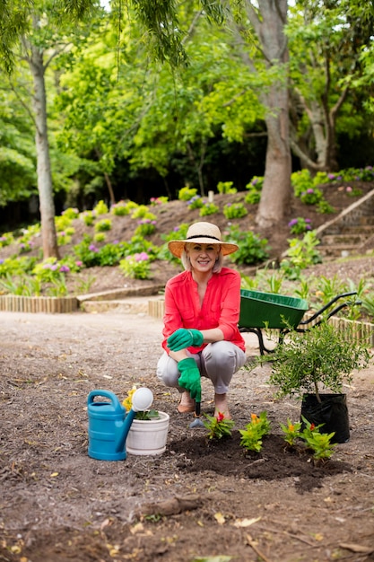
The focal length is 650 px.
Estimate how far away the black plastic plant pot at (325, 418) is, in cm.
357.0
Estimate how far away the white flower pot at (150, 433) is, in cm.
321.3
